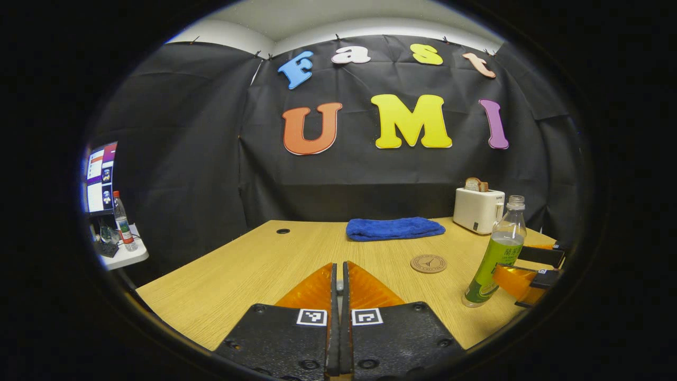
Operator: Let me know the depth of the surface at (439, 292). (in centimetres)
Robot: Approximately 21.0 centimetres.
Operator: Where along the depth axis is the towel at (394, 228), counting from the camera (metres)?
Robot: Roughly 0.530 metres.
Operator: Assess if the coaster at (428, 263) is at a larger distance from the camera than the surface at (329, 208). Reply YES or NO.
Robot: NO
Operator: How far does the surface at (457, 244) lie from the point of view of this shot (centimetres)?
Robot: About 37.7 centimetres from the camera.
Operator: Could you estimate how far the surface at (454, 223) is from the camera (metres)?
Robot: Roughly 0.545 metres.
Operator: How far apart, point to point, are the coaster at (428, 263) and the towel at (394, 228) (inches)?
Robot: About 8.7 inches, straight-line.
